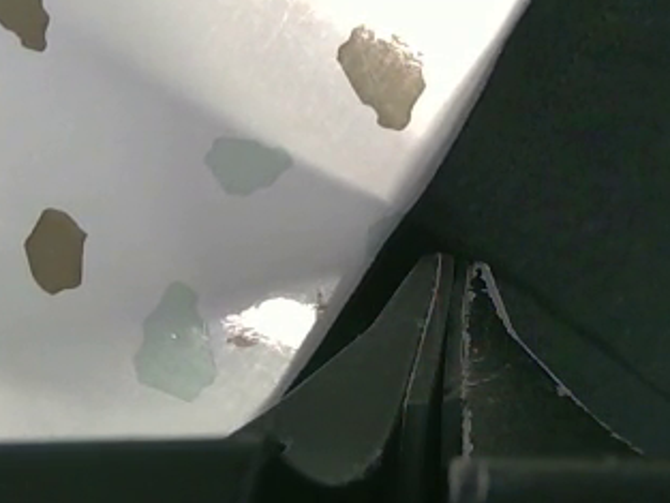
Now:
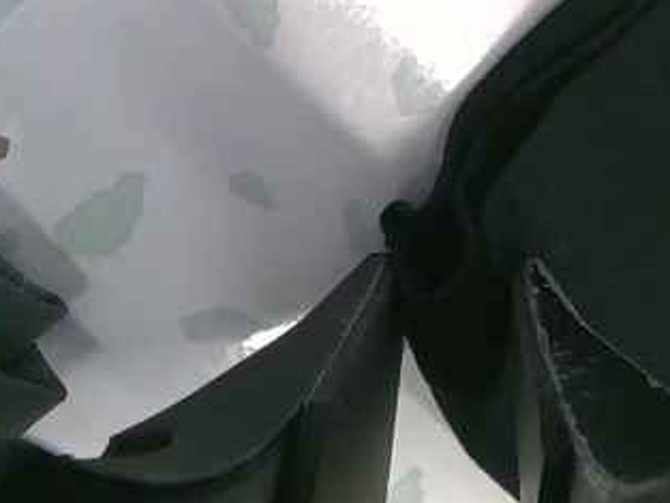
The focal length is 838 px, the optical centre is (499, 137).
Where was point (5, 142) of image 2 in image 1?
out of view
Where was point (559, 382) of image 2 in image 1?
on the gripper
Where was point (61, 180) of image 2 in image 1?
out of view
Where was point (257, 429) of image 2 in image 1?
on the gripper
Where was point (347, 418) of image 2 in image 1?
on the gripper
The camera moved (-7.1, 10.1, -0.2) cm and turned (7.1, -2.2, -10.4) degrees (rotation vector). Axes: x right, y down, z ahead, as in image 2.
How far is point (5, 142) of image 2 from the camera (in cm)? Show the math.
In image 1: out of view, so can't triangulate
Estimated depth ≈ 12.3 cm
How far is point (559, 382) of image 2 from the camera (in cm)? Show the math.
In image 1: it moves with the camera, so can't triangulate
Estimated depth ≈ 9.0 cm
